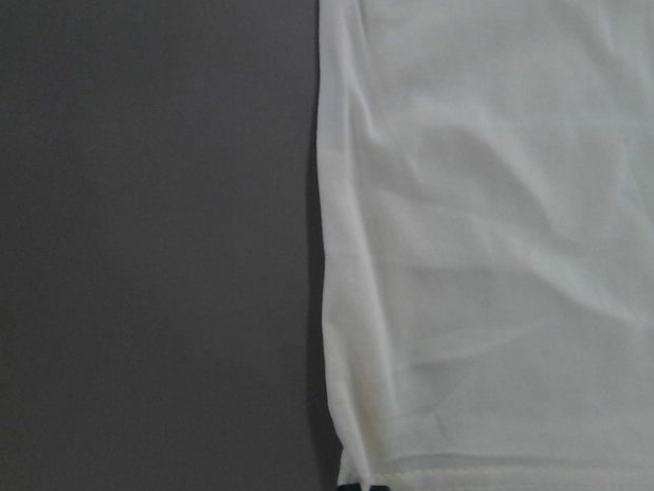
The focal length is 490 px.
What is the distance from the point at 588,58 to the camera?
0.562 feet

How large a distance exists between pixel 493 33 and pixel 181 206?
0.121 m

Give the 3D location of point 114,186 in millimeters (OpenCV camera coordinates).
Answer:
(-67, -19, 157)

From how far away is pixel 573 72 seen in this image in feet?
0.562

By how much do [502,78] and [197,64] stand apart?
10.2cm

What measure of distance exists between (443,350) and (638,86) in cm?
11.6

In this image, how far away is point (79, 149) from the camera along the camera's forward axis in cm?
15.6

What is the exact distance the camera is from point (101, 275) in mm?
157

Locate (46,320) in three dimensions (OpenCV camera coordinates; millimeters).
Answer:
(-89, 24, 156)

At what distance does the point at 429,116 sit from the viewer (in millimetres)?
166

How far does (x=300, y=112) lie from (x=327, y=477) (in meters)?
0.122

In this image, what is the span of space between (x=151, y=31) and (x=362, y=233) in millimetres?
93

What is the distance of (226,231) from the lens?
0.160 metres

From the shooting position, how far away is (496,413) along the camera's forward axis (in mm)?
169

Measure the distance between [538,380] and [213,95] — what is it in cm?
14.6

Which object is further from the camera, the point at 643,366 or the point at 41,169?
the point at 643,366

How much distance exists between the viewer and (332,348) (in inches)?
6.38

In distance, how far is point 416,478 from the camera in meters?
0.163

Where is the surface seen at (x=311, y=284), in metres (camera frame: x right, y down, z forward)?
(-0.005, 0.013, 0.163)
